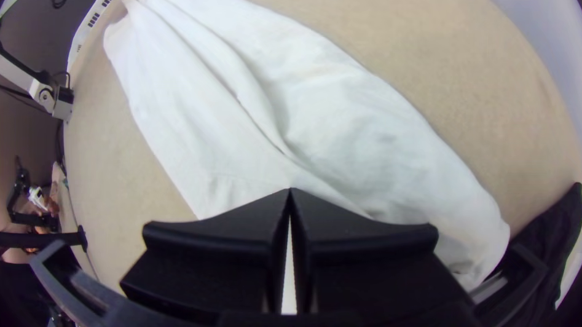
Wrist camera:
* **depth to the spot at pixel column 136, row 35:** 21.5cm
* **depth to the t-shirt @ column 200, row 139:** 15.0cm
* **depth to the spot at pixel column 146, row 16:** 21.0cm
